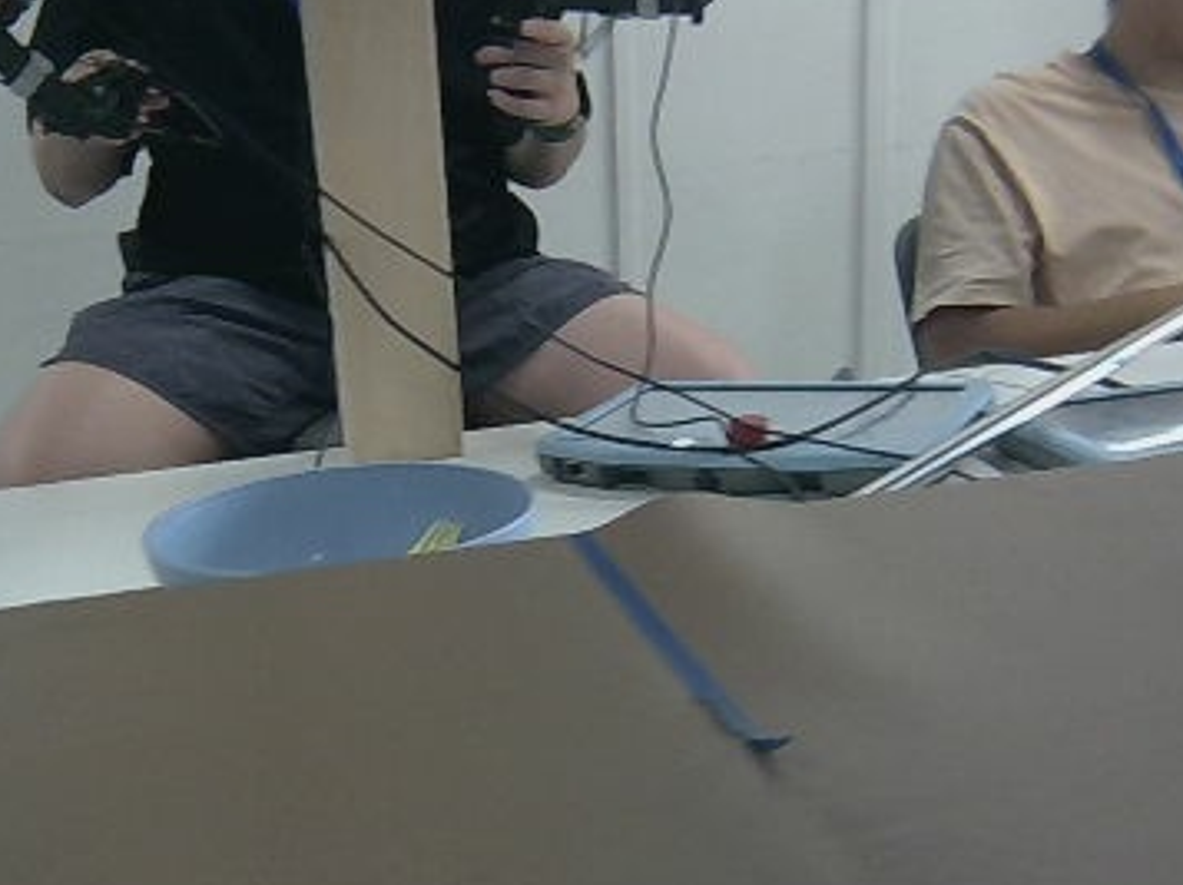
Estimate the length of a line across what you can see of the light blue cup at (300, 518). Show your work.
Physical span ≈ 19.7 cm
Edge pixels: (143, 539), (528, 490)
Span in pixels = √((528 − 143)² + (539 − 490)²) = 388 px
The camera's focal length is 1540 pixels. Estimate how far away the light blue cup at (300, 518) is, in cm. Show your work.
Distance = focal length × physical span ÷ span in pixels = 1540 × 19.7 ÷ 388 = 78.2 cm
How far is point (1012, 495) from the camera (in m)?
0.67
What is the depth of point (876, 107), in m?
2.54
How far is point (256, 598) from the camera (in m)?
0.64
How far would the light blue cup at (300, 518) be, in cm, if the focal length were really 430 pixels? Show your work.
Distance = focal length × physical span ÷ span in pixels = 430 × 19.7 ÷ 388 = 21.8 cm
